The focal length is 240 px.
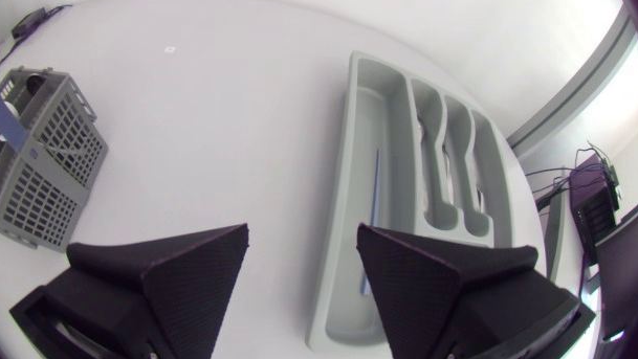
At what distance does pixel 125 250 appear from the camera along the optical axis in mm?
50

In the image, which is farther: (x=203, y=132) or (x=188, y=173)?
(x=203, y=132)

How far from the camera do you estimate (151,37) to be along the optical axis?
293mm

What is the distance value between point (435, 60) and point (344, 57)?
0.333 m

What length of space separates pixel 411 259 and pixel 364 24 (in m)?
0.580

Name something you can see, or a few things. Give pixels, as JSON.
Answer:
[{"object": "drawer organizer", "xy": [349, 171]}]

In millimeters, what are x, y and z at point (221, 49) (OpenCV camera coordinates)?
(-153, -206, 315)

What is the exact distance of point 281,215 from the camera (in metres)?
0.232

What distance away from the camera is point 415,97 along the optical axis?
340 millimetres

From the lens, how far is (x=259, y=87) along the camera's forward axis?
0.298m

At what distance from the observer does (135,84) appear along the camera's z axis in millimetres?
245

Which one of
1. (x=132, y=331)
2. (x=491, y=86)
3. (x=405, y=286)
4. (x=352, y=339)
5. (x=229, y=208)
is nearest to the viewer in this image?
(x=132, y=331)

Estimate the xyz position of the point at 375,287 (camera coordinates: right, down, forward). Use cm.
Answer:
(2.4, 4.6, 9.2)

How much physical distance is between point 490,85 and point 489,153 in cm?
41.1

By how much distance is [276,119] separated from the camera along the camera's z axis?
0.922 ft

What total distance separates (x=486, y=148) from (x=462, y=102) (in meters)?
0.093

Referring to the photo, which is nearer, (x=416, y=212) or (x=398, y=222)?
(x=416, y=212)

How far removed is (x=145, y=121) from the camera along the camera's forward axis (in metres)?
0.228
